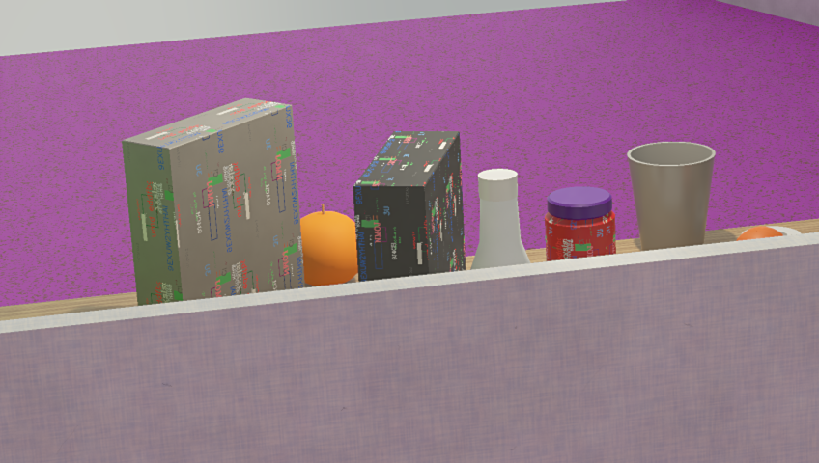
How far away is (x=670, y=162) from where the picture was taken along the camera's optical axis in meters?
2.14

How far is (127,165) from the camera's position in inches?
72.89

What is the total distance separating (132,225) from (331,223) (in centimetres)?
24.7

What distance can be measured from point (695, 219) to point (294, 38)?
4180 mm

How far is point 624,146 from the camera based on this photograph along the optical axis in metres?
4.90

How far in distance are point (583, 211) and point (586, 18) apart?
4.38 metres

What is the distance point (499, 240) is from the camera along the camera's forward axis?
1.61 m

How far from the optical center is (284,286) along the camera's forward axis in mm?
1966

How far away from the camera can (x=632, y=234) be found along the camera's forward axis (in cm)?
427.4

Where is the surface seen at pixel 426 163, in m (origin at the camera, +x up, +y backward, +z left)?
(0.054, -1.673, -0.014)

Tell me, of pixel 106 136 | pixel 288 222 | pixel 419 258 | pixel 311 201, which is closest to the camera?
pixel 419 258

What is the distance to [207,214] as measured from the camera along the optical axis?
1.86m

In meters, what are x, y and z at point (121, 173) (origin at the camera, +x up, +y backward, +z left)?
(0.137, -4.901, 0.675)

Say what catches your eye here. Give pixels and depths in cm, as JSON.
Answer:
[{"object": "cup", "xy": [671, 192], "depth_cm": 206.7}]

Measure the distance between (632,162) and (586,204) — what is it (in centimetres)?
19.2

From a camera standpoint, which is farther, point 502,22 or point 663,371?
point 502,22

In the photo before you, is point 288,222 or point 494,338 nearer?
point 494,338

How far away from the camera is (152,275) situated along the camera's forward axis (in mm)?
1872
